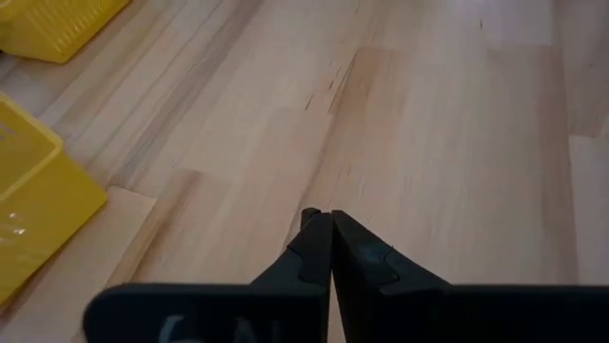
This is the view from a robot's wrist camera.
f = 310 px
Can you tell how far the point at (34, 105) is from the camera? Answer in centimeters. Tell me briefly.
The estimated depth of the point at (34, 105) from the camera is 27.9cm.
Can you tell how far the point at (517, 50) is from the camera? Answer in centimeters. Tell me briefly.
The estimated depth of the point at (517, 50) from the camera is 22.2cm.
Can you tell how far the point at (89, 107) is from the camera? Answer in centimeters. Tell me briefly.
The estimated depth of the point at (89, 107) from the camera is 26.5cm.
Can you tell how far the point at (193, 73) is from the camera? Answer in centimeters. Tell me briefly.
The estimated depth of the point at (193, 73) from the camera is 26.6cm.
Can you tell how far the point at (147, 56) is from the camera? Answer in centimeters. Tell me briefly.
The estimated depth of the point at (147, 56) from the camera is 29.1cm.
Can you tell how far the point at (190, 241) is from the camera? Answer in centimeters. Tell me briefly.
The estimated depth of the point at (190, 241) from the camera is 18.3cm.
